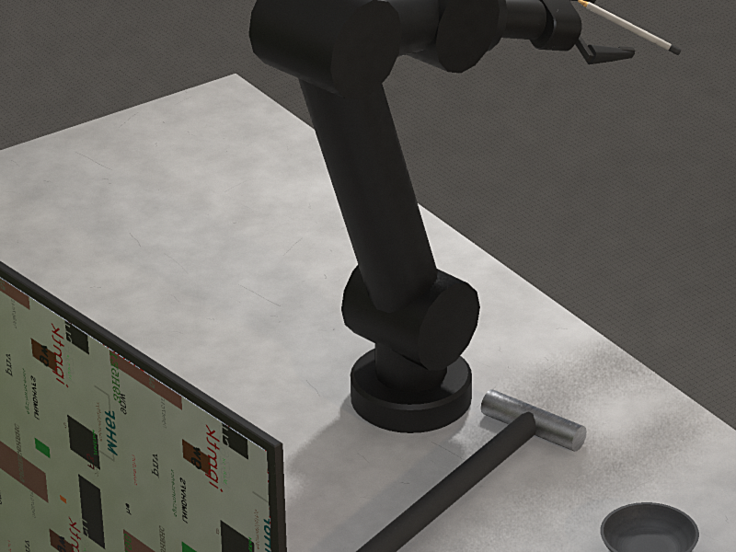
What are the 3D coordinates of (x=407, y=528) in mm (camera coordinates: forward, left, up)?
(2586, -37, -238)

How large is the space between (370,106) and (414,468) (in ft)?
1.299

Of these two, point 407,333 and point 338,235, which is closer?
point 407,333

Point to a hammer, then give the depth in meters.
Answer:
(479,465), 2.667 meters

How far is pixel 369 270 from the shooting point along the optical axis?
2.666 metres

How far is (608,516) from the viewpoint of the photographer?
259.4 cm

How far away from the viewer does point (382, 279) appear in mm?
2665

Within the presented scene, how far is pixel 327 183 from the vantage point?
3177 millimetres

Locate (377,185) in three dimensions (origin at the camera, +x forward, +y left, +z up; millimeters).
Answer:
(2575, -9, 85)

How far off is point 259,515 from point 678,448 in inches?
29.98

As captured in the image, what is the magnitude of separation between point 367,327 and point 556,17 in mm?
366

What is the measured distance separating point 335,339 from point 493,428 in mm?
230

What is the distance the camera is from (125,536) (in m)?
2.246

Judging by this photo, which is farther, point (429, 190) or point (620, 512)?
point (429, 190)

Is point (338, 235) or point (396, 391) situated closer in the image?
point (396, 391)

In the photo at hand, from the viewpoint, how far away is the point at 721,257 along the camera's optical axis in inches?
189.49

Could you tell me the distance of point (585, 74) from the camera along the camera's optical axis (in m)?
5.397

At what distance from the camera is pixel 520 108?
5.283 metres
